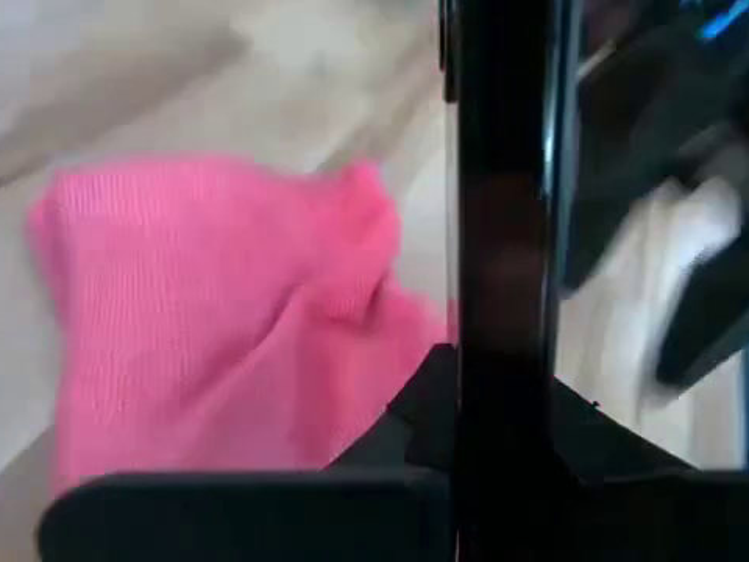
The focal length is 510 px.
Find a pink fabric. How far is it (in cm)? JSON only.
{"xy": [250, 337], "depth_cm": 20.1}
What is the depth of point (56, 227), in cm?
17.9
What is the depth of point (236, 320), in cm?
19.9
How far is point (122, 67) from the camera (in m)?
0.232
